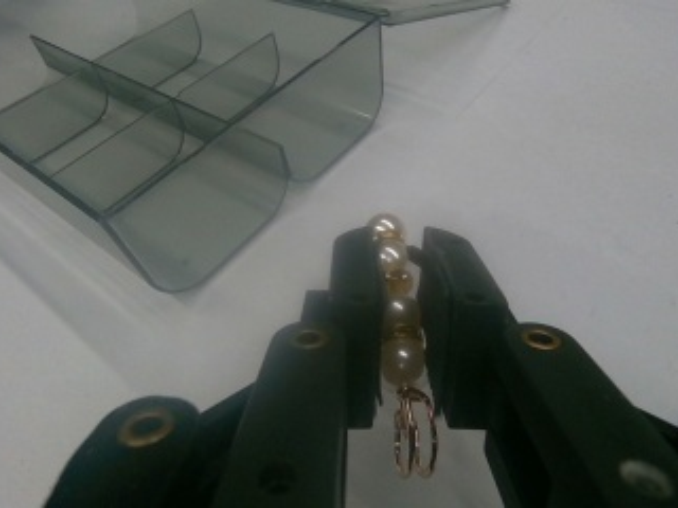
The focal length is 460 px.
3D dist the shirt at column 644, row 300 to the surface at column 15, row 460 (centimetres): not found
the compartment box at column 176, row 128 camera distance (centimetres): 21
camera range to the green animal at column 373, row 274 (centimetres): not in the image
